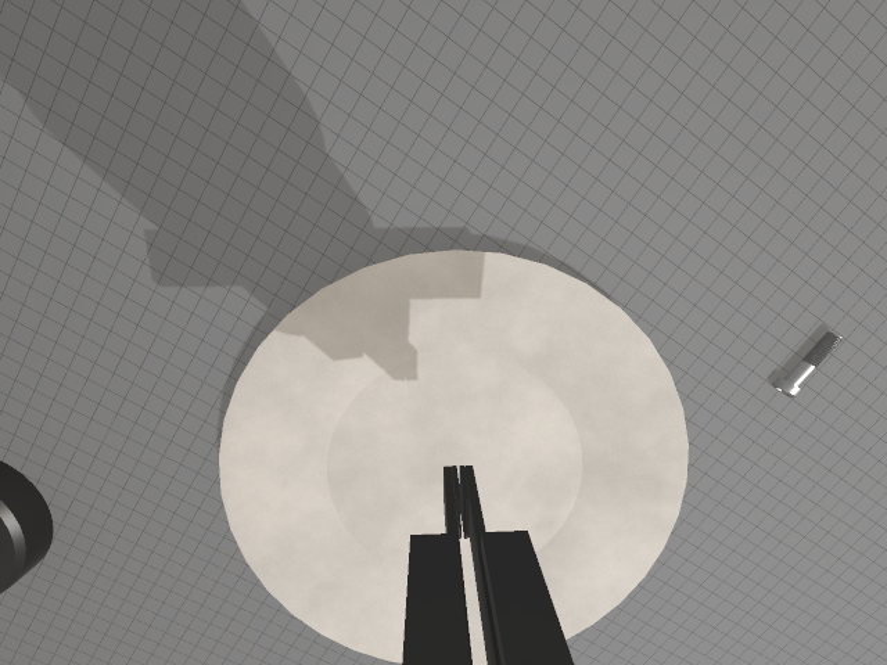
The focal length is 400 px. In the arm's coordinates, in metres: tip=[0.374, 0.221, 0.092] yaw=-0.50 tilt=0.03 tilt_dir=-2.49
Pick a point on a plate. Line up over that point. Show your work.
Plate: pixel (430, 401)
Spot straight below the gripper: (450, 412)
Offset right in the image ≈ -0.012 m
Offset up in the image ≈ 0.007 m
Image right, in the arm's axes = (cos(yaw), sin(yaw)) = (cos(-0.50), sin(-0.50)) = (0.878, -0.479)
Image up, in the arm's axes = (-sin(yaw), cos(yaw)) = (0.479, 0.878)
Move = offset right * image right + offset up * image up = -0.012 * (0.878, -0.479) + 0.007 * (0.479, 0.878) = (-0.007, 0.012) m
Target = tip + move = (0.374, 0.221) + (-0.007, 0.012) = (0.367, 0.233) m
Length of the move = sqrt((-0.007)^2 + 0.012^2) = 0.014 m
Lined up before moving (within 0.02 m)? 0.014 < 0.02, so yes
